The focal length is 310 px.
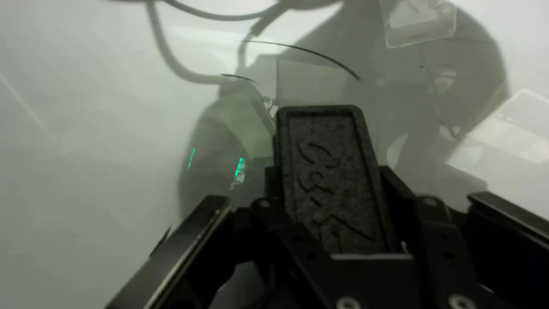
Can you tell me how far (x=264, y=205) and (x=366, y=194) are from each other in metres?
0.054

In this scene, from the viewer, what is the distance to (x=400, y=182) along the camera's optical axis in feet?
0.478

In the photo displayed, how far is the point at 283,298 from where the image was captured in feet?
0.265

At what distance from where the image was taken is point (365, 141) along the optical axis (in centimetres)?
16.6

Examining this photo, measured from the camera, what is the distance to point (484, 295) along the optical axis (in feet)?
0.235

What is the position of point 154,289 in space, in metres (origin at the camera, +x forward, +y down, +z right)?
(0.080, 0.034, -0.031)

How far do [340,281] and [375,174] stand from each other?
87mm

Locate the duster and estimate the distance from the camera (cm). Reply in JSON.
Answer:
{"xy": [326, 145], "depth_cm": 16.6}

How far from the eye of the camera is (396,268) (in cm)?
9.1

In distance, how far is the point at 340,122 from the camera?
0.576ft

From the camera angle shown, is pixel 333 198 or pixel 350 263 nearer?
pixel 350 263

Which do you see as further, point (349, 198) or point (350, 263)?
point (349, 198)

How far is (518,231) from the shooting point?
105mm

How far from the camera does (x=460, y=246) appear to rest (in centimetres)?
9.1

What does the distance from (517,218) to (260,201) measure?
92 millimetres

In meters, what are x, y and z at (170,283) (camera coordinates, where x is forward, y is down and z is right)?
(0.082, 0.033, -0.027)

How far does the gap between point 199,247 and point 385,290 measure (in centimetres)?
5.5
